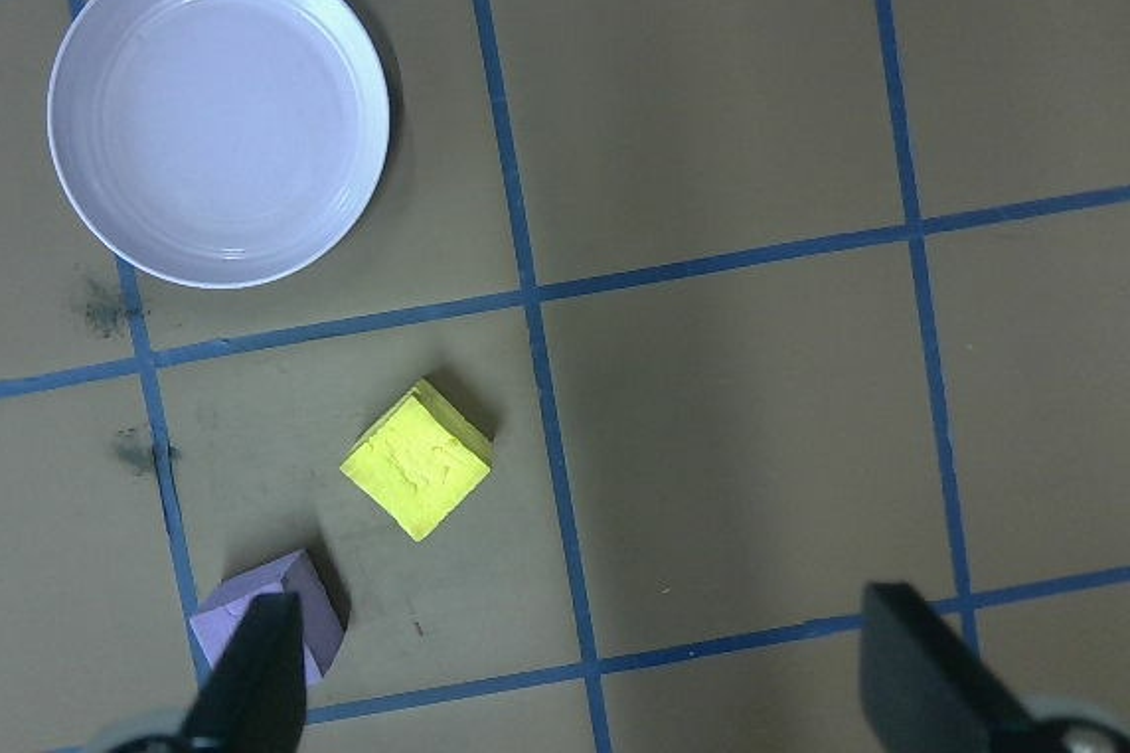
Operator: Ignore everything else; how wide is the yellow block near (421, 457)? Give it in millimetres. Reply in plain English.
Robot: The real-world width of the yellow block near (421, 457) is close to 66 millimetres.
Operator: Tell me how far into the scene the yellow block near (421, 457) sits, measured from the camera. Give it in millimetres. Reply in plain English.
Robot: The camera is separated from the yellow block near (421, 457) by 510 millimetres.
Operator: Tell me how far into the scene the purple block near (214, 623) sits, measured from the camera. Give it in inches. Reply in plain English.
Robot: The depth of the purple block near (214, 623) is 20.2 inches.
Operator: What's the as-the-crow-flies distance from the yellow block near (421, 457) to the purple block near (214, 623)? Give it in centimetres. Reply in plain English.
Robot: Going straight from the yellow block near (421, 457) to the purple block near (214, 623) covers 15.0 centimetres.
